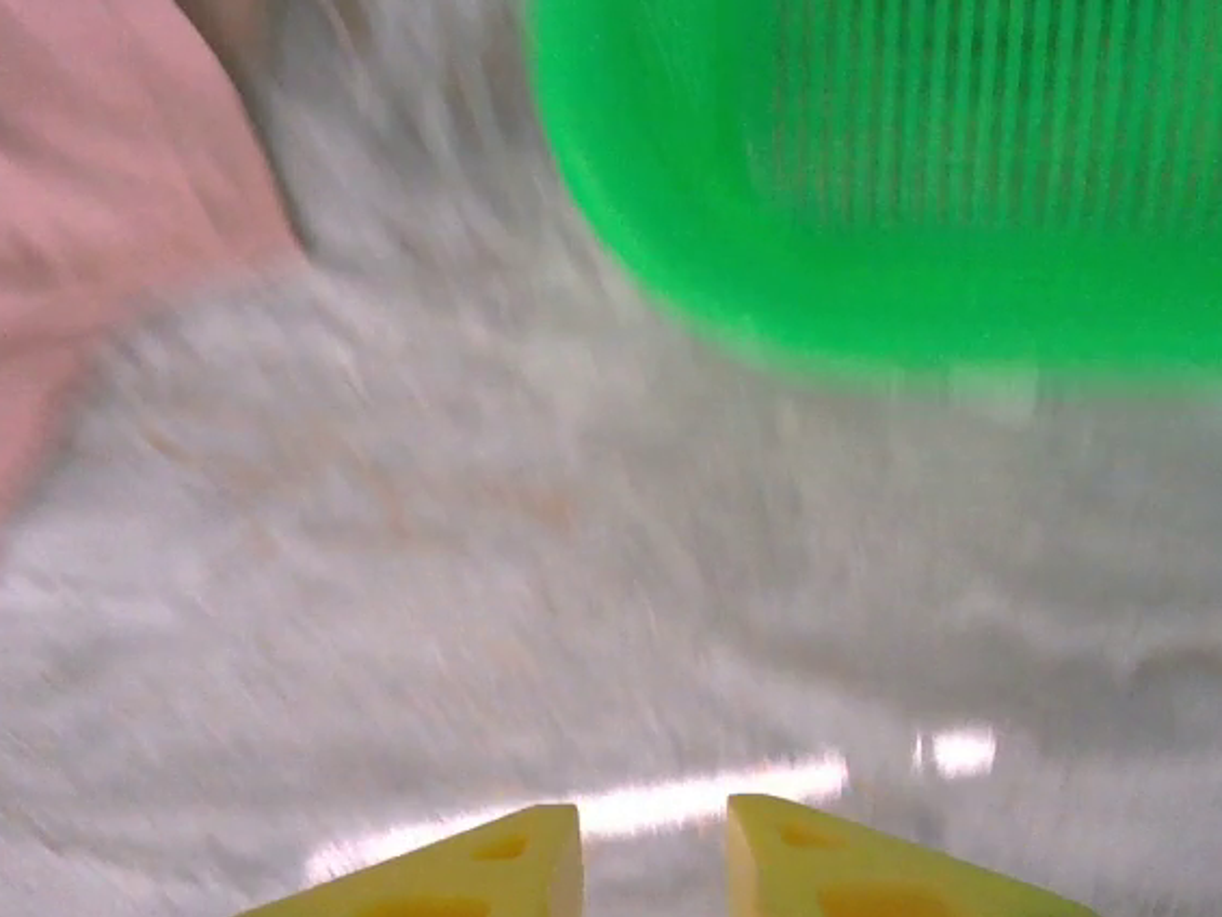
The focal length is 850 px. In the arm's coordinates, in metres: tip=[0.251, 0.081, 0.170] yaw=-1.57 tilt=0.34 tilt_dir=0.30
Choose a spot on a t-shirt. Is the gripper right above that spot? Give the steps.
T-shirt: pixel (81, 217)
Going straight down, the gripper lands at: (706, 573)
Error right in the image ≈ -0.190 m
Error up in the image ≈ 0.112 m
Image right, in the arm's axes = (cos(yaw), sin(yaw)) = (cos(-1.57), sin(-1.57)) = (0.001, -1.000)
Image up, in the arm's axes = (-sin(yaw), cos(yaw)) = (1.000, 0.001)
Move = error right × image right + error up × image up = -0.190 × (0.001, -1.000) + 0.112 × (1.000, 0.001) = (0.112, 0.190) m
Goal = tip + move = (0.251, 0.081) + (0.112, 0.190) = (0.363, 0.271) m
Length of the move = √(0.112² + 0.190²) = 0.221 m
Lined up (within 0.02 m)? 0.221 ≥ 0.02, so no
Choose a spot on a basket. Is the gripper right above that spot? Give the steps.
Basket: pixel (967, 195)
Going straight down, the gripper lands at: (706, 573)
Error right in the image ≈ 0.075 m
Error up in the image ≈ 0.108 m
Image right, in the arm's axes = (cos(yaw), sin(yaw)) = (cos(-1.57), sin(-1.57)) = (0.001, -1.000)
Image up, in the arm's axes = (-sin(yaw), cos(yaw)) = (1.000, 0.001)
Move = error right × image right + error up × image up = 0.075 × (0.001, -1.000) + 0.108 × (1.000, 0.001) = (0.108, -0.075) m
Goal = tip + move = (0.251, 0.081) + (0.108, -0.075) = (0.359, 0.006) m
Length of the move = √(0.108² + (-0.075)²) = 0.131 m
Lined up (within 0.02 m)? 0.131 ≥ 0.02, so no
